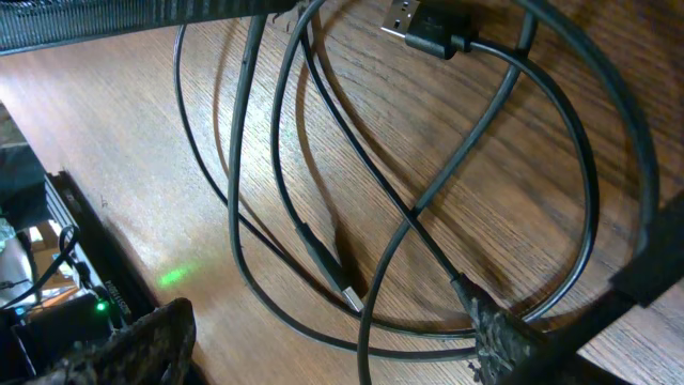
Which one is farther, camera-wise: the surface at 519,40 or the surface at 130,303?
The surface at 130,303

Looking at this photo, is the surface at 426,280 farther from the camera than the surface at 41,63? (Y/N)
N

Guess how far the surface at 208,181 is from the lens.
229 mm

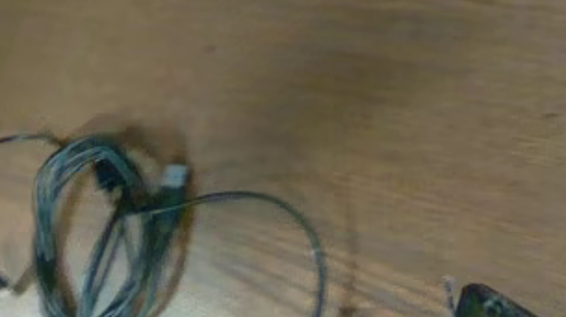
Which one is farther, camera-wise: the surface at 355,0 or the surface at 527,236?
The surface at 355,0

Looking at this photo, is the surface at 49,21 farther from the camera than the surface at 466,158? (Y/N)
Y

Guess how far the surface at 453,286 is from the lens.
279 mm

